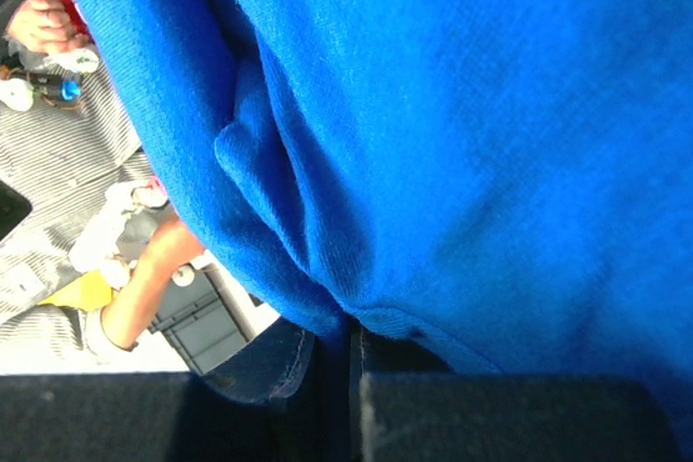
How long is a straight line from the fingertips to the blue cloth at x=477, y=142? 8.3 centimetres
